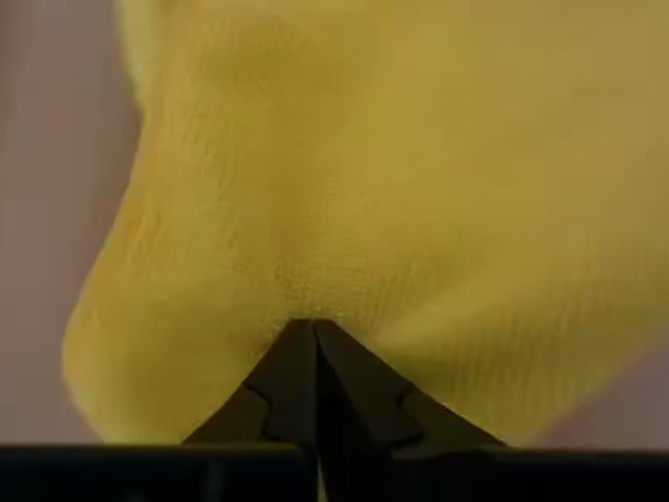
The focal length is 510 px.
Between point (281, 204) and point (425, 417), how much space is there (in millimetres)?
63

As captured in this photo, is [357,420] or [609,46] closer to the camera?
[357,420]

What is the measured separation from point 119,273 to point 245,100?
49 mm

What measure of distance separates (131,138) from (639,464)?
113mm

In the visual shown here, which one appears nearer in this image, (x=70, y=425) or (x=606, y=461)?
(x=606, y=461)

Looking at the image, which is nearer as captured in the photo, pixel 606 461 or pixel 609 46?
pixel 606 461

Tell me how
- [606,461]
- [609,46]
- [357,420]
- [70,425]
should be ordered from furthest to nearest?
[609,46] > [70,425] > [357,420] > [606,461]

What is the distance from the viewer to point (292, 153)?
0.389 ft

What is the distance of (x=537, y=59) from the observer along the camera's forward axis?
0.416 ft

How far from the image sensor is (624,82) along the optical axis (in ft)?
0.419

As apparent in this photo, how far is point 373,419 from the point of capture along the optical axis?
66 millimetres

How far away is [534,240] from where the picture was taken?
12.1 cm

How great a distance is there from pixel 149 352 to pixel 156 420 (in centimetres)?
1.5

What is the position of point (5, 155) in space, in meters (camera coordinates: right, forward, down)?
(-0.079, 0.115, -0.023)

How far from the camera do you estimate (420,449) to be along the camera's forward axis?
58mm

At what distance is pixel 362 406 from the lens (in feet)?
0.228

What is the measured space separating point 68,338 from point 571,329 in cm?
11.1

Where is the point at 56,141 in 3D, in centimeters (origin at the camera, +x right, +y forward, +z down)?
(-6.7, 11.6, -2.6)

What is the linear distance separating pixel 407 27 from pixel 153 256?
0.264 ft

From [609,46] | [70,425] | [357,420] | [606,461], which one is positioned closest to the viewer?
[606,461]

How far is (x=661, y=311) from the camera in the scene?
124 mm

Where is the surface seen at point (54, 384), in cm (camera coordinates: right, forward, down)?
(-6.2, 10.6, 3.0)

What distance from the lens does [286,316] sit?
0.113 metres
